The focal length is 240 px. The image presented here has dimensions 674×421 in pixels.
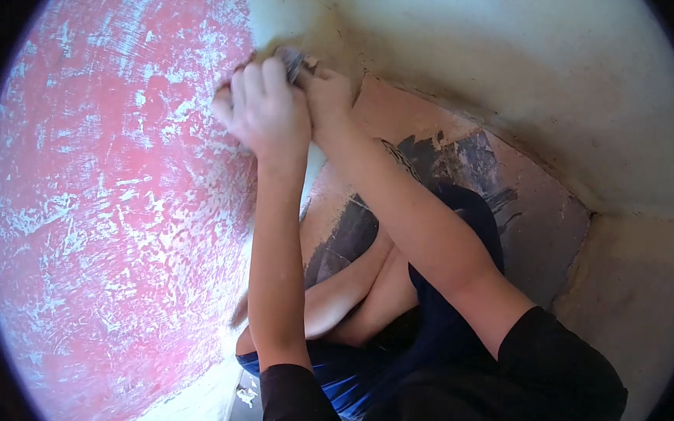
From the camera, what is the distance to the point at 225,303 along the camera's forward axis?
0.412 m

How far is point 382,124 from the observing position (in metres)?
0.515

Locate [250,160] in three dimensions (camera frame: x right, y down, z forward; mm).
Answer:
(-120, -69, 309)

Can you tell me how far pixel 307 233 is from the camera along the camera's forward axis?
58.6 cm

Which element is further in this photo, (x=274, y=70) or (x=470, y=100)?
(x=470, y=100)

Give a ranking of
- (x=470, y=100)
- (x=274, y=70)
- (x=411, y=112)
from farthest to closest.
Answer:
(x=411, y=112)
(x=470, y=100)
(x=274, y=70)

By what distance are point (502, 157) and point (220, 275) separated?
62.0 cm

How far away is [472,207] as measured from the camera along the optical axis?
29.5cm

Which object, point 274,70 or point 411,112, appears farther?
point 411,112

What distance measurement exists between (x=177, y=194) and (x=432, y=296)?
401 millimetres

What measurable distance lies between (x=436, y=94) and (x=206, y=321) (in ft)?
2.113

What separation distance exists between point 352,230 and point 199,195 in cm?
36.7

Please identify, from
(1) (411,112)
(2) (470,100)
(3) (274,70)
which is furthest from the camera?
(1) (411,112)

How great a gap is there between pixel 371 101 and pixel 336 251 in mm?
367

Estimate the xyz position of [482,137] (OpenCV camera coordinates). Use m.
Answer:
(0.321, -0.163, 0.438)

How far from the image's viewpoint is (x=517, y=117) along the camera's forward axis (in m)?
0.304

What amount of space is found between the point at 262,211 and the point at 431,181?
36.9cm

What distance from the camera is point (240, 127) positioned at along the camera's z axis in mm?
214

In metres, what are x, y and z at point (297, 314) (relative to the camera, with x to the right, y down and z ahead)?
(-0.052, 0.136, 0.290)

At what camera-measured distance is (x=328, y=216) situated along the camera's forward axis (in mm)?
569

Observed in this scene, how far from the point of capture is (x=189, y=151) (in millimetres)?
210

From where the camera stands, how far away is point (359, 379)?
1.342ft
